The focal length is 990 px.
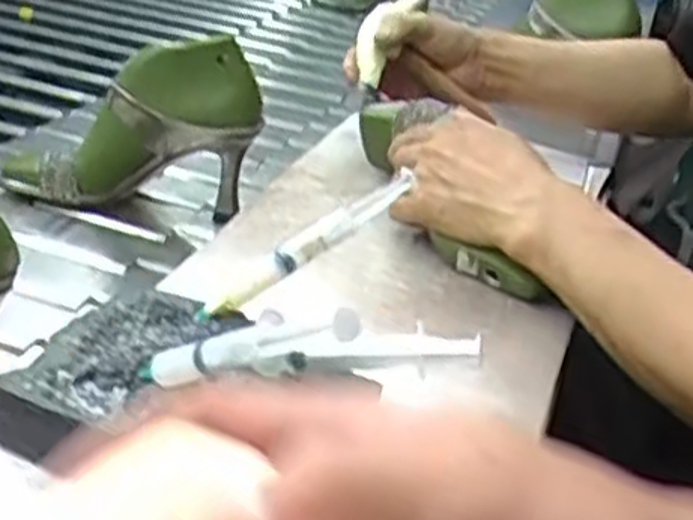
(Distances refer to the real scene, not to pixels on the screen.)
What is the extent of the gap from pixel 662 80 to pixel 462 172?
37.0cm

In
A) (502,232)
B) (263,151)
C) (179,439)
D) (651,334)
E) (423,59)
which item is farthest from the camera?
(263,151)

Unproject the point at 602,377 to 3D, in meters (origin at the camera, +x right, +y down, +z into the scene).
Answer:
(0.164, 0.076, 0.641)

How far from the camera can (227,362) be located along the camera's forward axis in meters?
0.423

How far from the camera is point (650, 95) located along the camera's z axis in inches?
39.10

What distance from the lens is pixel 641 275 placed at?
1.953 ft

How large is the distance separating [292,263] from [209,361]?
0.120 meters

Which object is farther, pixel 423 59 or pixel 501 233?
pixel 423 59

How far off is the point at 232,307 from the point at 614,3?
690mm

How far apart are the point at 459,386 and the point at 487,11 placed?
175.0 centimetres

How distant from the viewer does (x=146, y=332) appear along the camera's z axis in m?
0.516

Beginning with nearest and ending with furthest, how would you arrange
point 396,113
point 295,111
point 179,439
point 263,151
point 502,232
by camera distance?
point 179,439 < point 502,232 < point 396,113 < point 263,151 < point 295,111

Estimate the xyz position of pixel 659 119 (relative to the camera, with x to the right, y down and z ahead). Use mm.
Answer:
(323, -146, 1031)

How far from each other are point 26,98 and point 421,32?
0.470 m

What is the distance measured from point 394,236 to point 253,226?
105mm

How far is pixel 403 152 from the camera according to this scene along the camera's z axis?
74.1 centimetres

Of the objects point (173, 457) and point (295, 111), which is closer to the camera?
point (173, 457)

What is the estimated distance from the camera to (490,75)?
89.5cm

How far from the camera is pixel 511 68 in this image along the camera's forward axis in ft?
2.926

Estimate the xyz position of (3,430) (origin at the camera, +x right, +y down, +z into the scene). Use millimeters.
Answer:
(-159, 79, 454)

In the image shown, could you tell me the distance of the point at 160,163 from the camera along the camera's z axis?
816mm

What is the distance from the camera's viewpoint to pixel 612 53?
932 millimetres

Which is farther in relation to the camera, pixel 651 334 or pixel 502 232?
pixel 502 232
